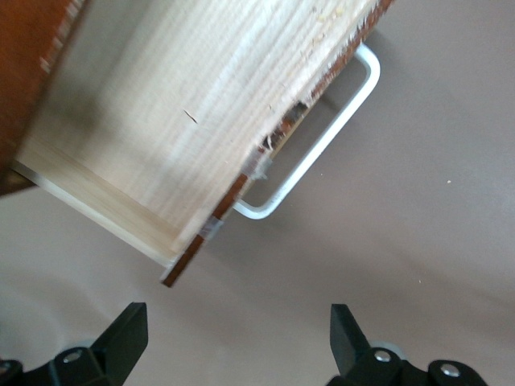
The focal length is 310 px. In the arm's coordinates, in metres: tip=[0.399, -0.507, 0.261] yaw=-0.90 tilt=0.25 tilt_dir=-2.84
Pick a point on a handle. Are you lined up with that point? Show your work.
Handle: at (371, 67)
Spot straight below the gripper: (270, 178)
Offset right in the picture ~ 0.091 m
Offset up in the picture ~ 0.129 m
Picture right, in the arm's axes = (cos(yaw), sin(yaw)) = (cos(-0.90), sin(-0.90)) = (0.622, -0.783)
Picture up, in the arm's axes = (-sin(yaw), cos(yaw)) = (0.783, 0.622)
Move = offset right * picture right + offset up * picture up = 0.091 * (0.622, -0.783) + 0.129 * (0.783, 0.622) = (0.158, 0.009) m
Target = tip + move = (0.399, -0.507) + (0.158, 0.009) = (0.557, -0.498) m
Distance to move = sqrt(0.158**2 + 0.009**2) = 0.158 m
Lined up (within 0.02 m)? 0.158 >= 0.02, so no
